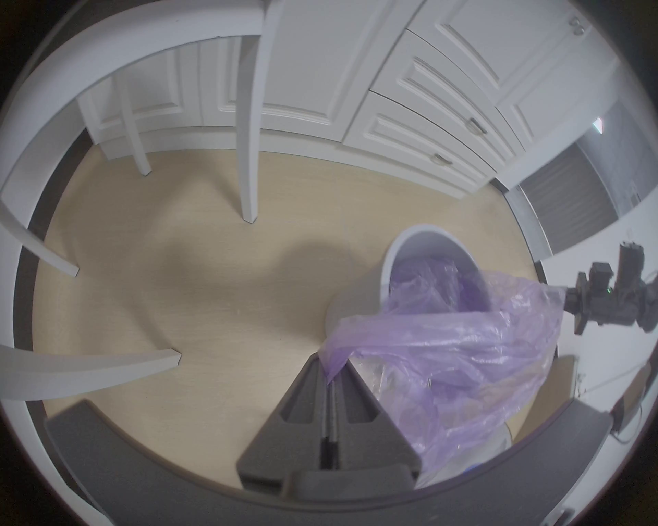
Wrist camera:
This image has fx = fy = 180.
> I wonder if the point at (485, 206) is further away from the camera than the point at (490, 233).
yes
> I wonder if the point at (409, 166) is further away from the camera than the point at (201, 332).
yes
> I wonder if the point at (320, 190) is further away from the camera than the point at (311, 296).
yes
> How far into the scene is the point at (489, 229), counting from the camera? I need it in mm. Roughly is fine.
around 911 mm
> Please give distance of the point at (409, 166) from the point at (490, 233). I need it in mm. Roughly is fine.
around 815 mm
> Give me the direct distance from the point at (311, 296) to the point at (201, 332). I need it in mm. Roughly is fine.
around 234 mm
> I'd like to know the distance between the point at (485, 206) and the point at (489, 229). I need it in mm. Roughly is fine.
around 265 mm
